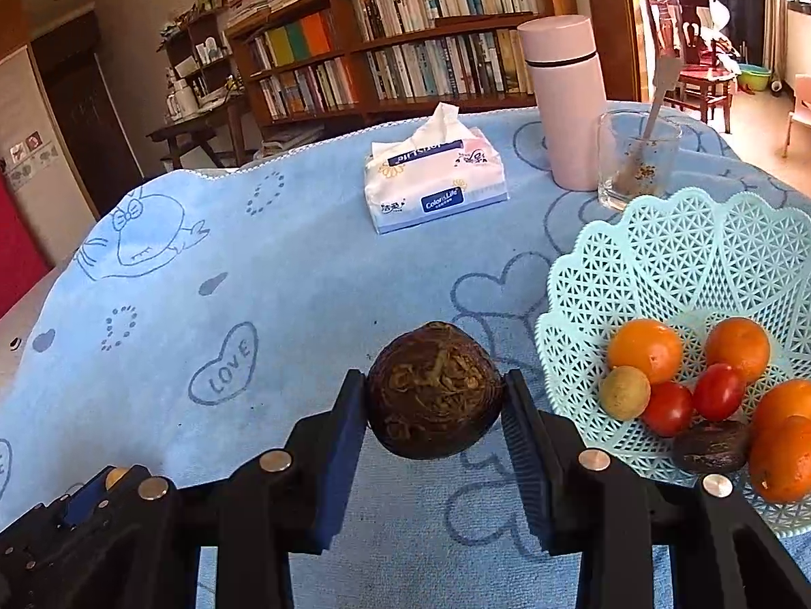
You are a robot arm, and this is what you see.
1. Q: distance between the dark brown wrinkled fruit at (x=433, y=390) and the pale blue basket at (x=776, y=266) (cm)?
About 24.7 centimetres
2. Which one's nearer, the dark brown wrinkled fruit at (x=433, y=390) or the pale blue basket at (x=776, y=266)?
The dark brown wrinkled fruit
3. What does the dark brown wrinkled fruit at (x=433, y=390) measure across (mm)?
About 38 millimetres
